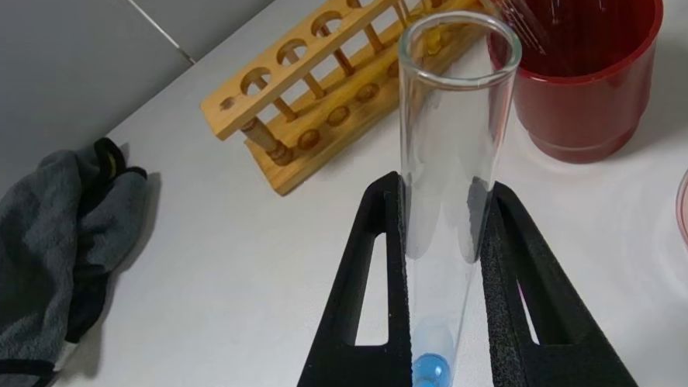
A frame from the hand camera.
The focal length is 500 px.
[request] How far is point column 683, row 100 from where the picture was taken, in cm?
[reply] That's 28.9 cm.
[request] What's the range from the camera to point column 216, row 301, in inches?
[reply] About 15.0 in.
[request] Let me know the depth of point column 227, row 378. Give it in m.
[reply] That's 0.348 m.
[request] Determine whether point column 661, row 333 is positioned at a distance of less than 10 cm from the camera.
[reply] No
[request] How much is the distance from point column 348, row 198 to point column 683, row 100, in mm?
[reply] The distance is about 229 mm.
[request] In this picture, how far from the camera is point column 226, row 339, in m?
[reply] Roughly 0.363 m.
